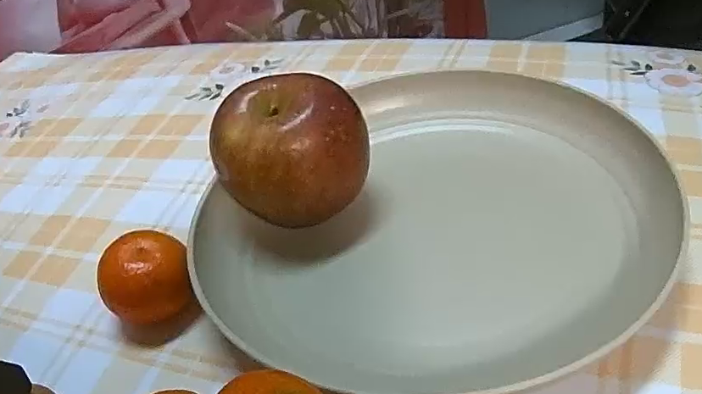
### What is the distance between the camera and the beige plate seen at (515, 229)?
1: 14 centimeters
2: 42 centimeters
3: 24 centimeters
4: 8 centimeters
3

### How wide is the mandarin seen at (142, 267) where the fingers would close on it?
1: 17 centimeters
2: 8 centimeters
3: 4 centimeters
3

### I need the width of the apple seen at (289, 141).
1: 10 centimeters
2: 6 centimeters
2

